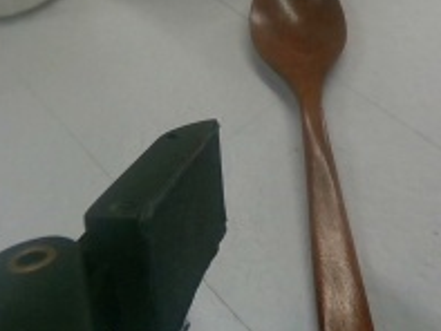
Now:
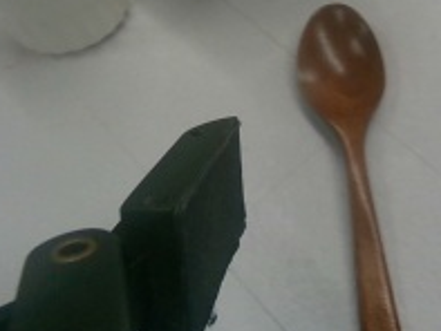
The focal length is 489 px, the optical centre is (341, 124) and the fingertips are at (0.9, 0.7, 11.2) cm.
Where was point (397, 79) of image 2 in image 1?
[360, 39]
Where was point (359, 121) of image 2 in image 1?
[315, 75]
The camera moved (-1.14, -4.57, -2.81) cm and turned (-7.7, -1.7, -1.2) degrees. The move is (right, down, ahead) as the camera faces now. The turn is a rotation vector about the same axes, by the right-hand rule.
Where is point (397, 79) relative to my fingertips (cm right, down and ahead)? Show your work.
In image 1: (360, 39)
Lens distortion: small
Corrected for the turn = (360, 39) rotated by (7.7, 1.7, 1.2) degrees = (378, -30)
Shift in y = -30 - 79 = -109 px
Pixels from centre = -30 - 124 = -154 px
Depth = (focal length * move down - pixels from centre * move ahead) / shift = (489 * (-4.57) - (-154) * (-2.81)) / (-109) = (-2234.73 - 432.74) / (-109) = -2667.47 / (-109) = 24.5 cm
Right of the camera = (x - centre x) * depth / focal length = (397 - 341) * 24.5 / 489 = 2.8 cm
Down from the camera = (y - centre y) * depth / focal length = (79 - 124) * 24.5 / 489 = -2.3 cm
From the fingertips = (right, down, depth) - fingertips = (2.8, -2.3, 24.5) - (0.9, 0.7, 11.2) = (1.9, -3.0, 13.3) cm
Would the fingertips close on that exact spot? no
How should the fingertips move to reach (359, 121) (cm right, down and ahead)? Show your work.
In image 1: (315, 75)
Lens distortion: small
Corrected for the turn = (315, 75) rotated by (7.7, 1.7, 1.2) degrees = (331, 7)
Shift in y = 7 - 121 = -114 px
Pixels from centre = 7 - 124 = -117 px
Depth = (focal length * move down - pixels from centre * move ahead) / shift = (489 * (-4.57) - (-117) * (-2.81)) / (-114) = (-2234.73 - 328.77) / (-114) = -2563.5 / (-114) = 22.5 cm
Right of the camera = (x - centre x) * depth / focal length = (359 - 341) * 22.5 / 489 = 0.8 cm
Down from the camera = (y - centre y) * depth / focal length = (121 - 124) * 22.5 / 489 = -0.1 cm
From the fingertips = (right, down, depth) - fingertips = (0.8, -0.1, 22.5) - (0.9, 0.7, 11.2) = (-0.1, -0.8, 11.3) cm
Would the fingertips close on that exact spot? no
